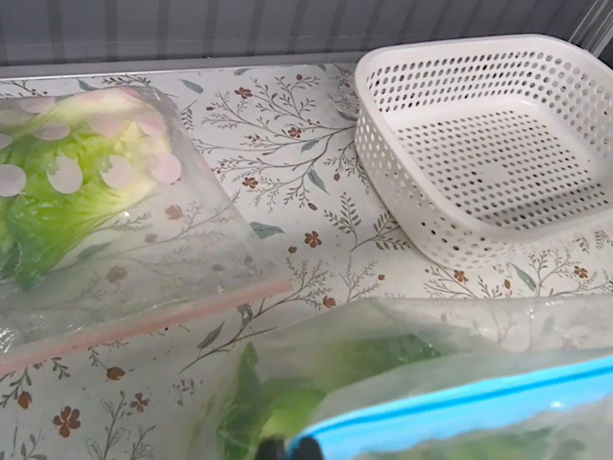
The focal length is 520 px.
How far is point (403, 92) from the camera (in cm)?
58.5
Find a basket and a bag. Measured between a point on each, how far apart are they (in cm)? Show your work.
Basket: pixel (513, 145), depth ≈ 62.0 cm
Bag: pixel (19, 167), depth ≈ 34.0 cm
Difference across the image ≈ 44.8 cm
Depth difference = 62.0 - 34.0 = 28.0 cm
Distance = √(difference across the image² + depth difference²) = √(44.8² + 28.0²) = 52.8 cm
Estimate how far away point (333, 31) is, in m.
0.687
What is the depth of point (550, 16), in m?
0.825
